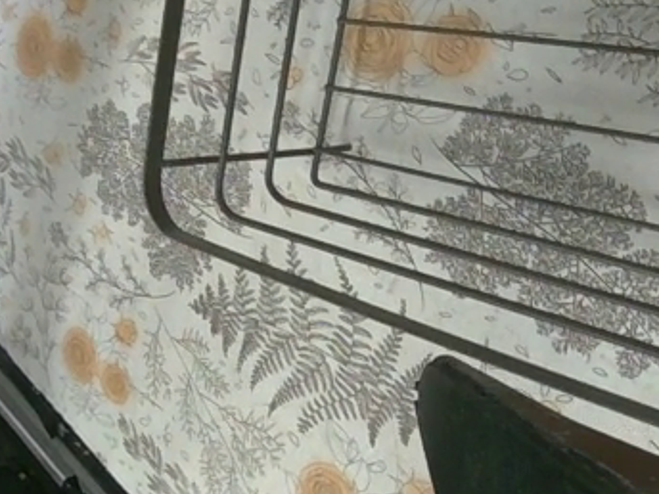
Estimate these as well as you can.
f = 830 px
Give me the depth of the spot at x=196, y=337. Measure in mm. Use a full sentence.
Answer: From the viewpoint of this photo, the spot at x=196, y=337 is 492 mm away.
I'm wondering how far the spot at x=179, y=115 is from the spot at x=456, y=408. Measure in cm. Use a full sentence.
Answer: The real-world distance between the spot at x=456, y=408 and the spot at x=179, y=115 is approximately 38.4 cm.
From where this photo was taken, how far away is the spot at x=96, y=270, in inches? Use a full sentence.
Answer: The distance between the lens and the spot at x=96, y=270 is 21.4 in.
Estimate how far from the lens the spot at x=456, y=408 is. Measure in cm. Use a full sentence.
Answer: Relative to the camera, the spot at x=456, y=408 sits at a depth of 13.3 cm.
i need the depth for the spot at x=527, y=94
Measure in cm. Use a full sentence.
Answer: The spot at x=527, y=94 has a depth from the camera of 36.8 cm.
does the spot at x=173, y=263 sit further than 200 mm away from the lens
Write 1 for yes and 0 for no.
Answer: 1
